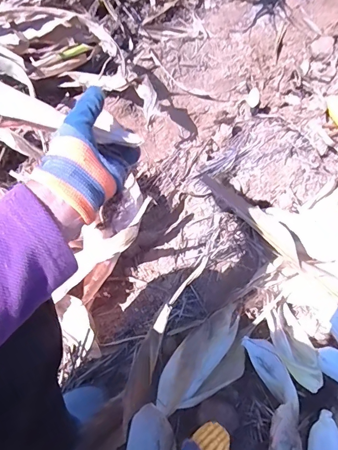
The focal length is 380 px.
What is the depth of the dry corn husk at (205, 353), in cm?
72.6
